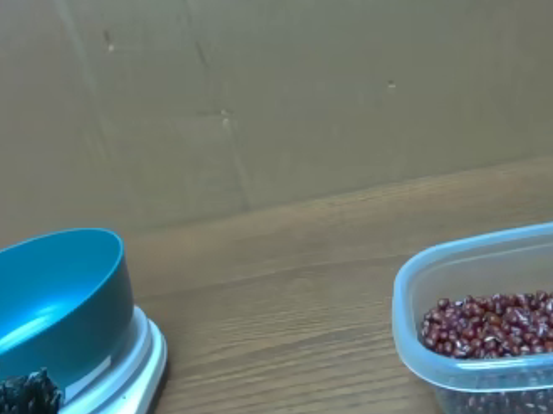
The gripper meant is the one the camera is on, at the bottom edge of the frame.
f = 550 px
whats the distance to the blue bowl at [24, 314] from the gripper fingers
(in metres) Reply in plain English.
Straight-line range from the fingertips to the blue bowl: 0.418 meters.
How far to the left or right of where the gripper is pointing is the white scale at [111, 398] (metres)? Reply in plain English.
To be in line with the white scale, the fingertips should slide 0.142 meters to the left.
How far must the jaws travel forward to reach the level of the white scale (metres)? Reply in plain English.
The gripper's remaining advance to be level with the white scale is 0.200 meters.
